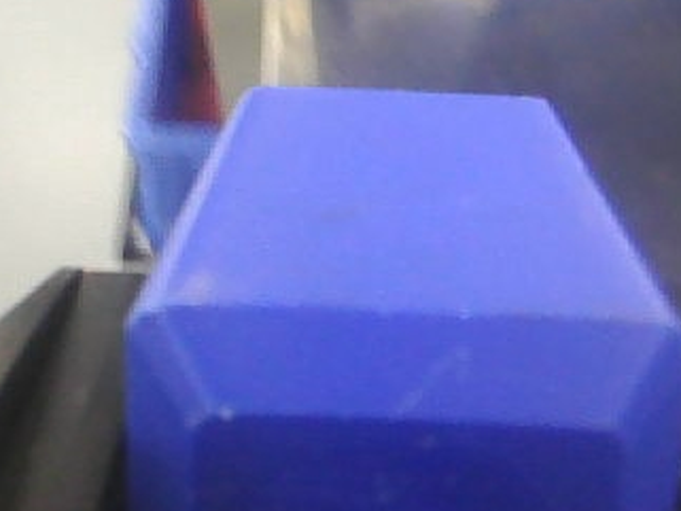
Range to the spot at pixel (588, 439)? 7.6 cm
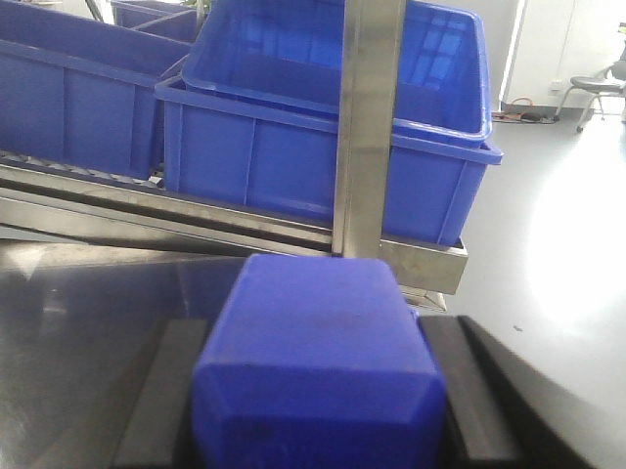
Range to the pale glossy floor at pixel (562, 294)? 183.7 cm
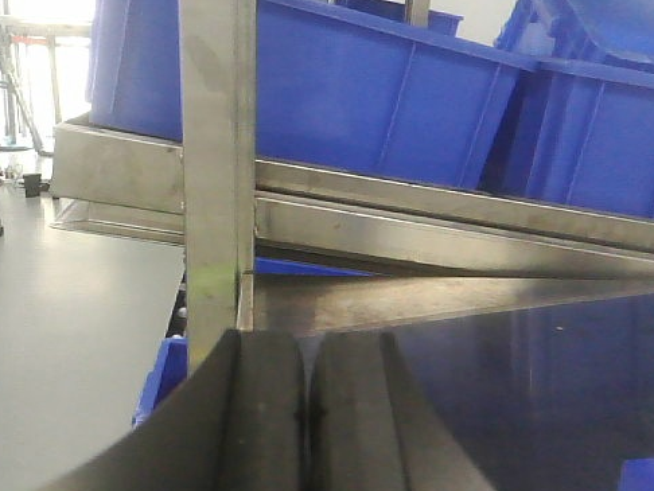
Range to the spot at pixel (171, 479)? 7.3 cm
